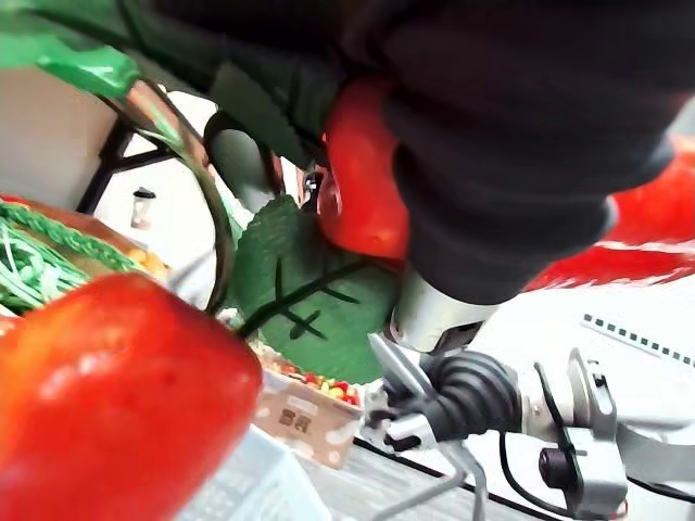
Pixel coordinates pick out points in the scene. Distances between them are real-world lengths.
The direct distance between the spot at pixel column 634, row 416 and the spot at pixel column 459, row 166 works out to 0.32 m.
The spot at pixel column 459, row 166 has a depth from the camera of 0.05 m.
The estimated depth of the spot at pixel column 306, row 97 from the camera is 0.07 m.
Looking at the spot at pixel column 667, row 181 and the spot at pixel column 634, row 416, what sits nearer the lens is the spot at pixel column 667, row 181.
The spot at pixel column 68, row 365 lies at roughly 0.07 m from the camera.
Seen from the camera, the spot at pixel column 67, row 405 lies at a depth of 0.07 m.
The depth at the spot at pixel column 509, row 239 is 0.06 m.
